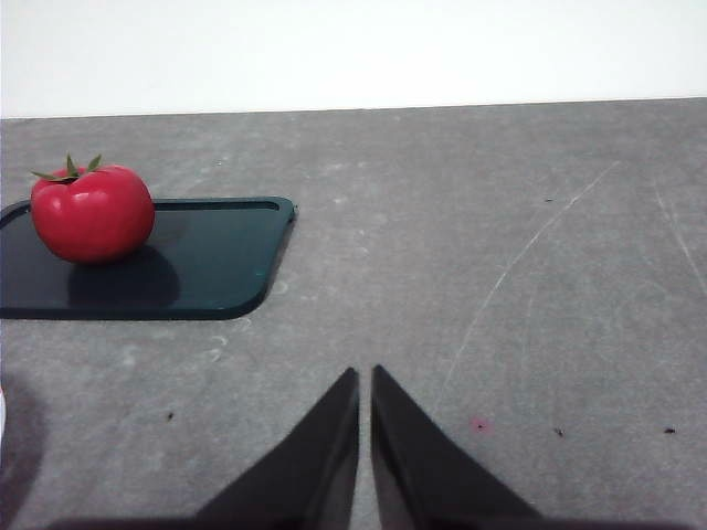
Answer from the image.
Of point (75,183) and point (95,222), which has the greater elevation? point (75,183)
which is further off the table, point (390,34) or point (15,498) point (390,34)
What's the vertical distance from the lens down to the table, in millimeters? around 207mm
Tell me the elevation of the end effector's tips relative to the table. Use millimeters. around 113mm
